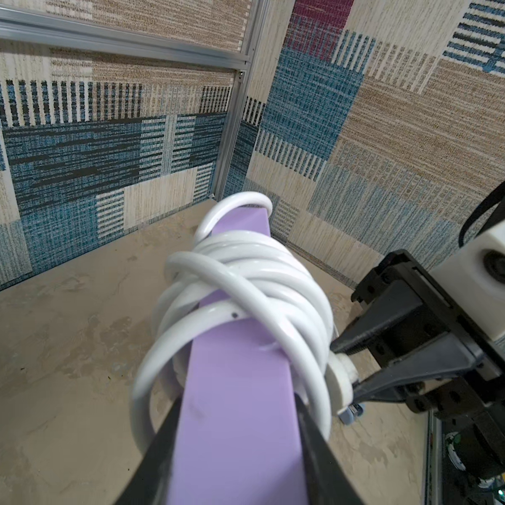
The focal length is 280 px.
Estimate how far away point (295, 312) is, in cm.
9.3
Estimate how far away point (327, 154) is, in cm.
71.6
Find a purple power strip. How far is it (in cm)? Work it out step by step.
Location: (236, 447)
Edges: (180, 411), (295, 411)
Size in the image = 295 - 180 = 115 px
True size ~ 3.0 cm
Distance = focal length * true size / size in the image = 280 * 3.0 / 115 = 7.3 cm
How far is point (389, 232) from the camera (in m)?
0.702
